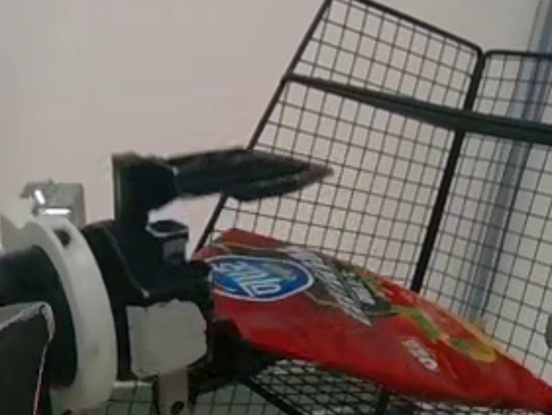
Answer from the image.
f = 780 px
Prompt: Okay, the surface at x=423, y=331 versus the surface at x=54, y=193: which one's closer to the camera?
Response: surface at x=54, y=193

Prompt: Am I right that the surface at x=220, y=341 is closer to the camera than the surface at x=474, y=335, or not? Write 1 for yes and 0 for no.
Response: 1

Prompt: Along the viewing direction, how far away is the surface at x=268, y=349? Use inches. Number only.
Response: 12.2

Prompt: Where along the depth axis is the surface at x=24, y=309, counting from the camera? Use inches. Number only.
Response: 3.7

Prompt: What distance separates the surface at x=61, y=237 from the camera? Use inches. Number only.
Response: 9.9

